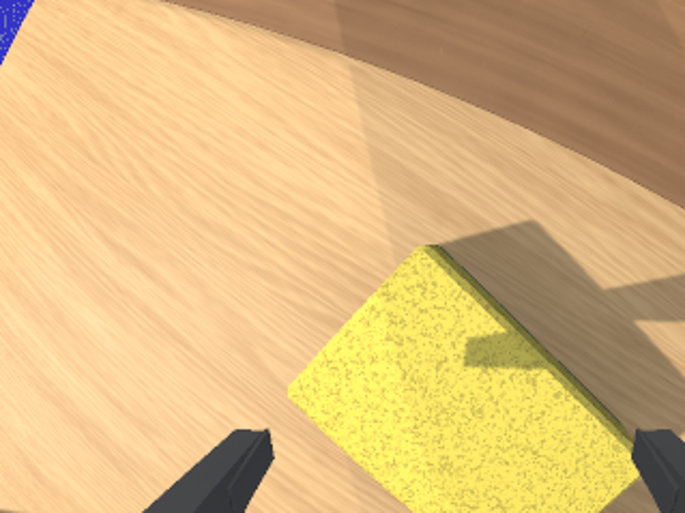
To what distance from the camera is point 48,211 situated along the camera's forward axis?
0.226 metres

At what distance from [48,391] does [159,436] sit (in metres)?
0.078

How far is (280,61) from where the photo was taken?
7.41 inches

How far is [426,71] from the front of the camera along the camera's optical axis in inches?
6.72

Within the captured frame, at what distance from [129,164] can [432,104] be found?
13.3cm

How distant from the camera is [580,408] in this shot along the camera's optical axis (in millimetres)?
125

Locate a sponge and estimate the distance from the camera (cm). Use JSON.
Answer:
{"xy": [467, 417], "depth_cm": 13.5}

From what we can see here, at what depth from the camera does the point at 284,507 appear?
0.193 m

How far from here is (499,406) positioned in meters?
0.132

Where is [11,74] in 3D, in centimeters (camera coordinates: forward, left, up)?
(23.7, 19.6, 10.5)

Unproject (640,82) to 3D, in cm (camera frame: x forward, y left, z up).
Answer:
(14.9, -10.3, 6.5)

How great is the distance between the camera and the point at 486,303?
0.440ft

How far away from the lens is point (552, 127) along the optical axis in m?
0.159
